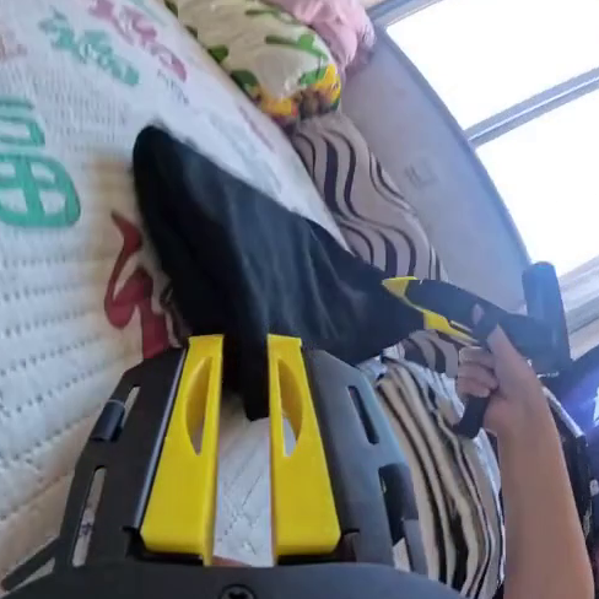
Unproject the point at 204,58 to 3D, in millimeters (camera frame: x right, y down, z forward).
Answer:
(-195, -556, 663)

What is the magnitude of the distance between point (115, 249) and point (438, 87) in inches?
68.59

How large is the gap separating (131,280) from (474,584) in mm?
379

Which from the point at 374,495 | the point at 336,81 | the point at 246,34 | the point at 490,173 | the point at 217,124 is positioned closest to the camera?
the point at 374,495

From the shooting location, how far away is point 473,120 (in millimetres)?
1370

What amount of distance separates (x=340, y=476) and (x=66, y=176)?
0.196 metres

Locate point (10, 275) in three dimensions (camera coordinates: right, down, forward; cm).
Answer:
(-11.7, -1.3, 10.9)

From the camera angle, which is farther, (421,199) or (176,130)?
(421,199)

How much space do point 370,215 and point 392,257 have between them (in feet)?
0.454

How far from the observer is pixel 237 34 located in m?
0.756

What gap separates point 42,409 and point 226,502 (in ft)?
0.346

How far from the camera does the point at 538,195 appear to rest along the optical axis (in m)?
1.329

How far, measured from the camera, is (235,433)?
19.0 centimetres

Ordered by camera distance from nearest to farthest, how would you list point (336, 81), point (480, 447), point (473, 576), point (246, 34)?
point (473, 576) < point (480, 447) < point (246, 34) < point (336, 81)

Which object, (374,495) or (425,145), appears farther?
(425,145)

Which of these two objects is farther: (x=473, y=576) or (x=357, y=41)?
(x=357, y=41)

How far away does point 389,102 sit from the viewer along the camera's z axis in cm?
127.8

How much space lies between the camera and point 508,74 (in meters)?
1.298

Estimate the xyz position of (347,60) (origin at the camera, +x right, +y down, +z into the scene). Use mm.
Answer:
(199, -852, 1081)

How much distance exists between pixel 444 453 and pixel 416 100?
1.423 meters

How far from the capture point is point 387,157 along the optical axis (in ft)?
4.245

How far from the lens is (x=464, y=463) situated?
0.306 m

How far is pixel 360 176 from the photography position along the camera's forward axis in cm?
101.9
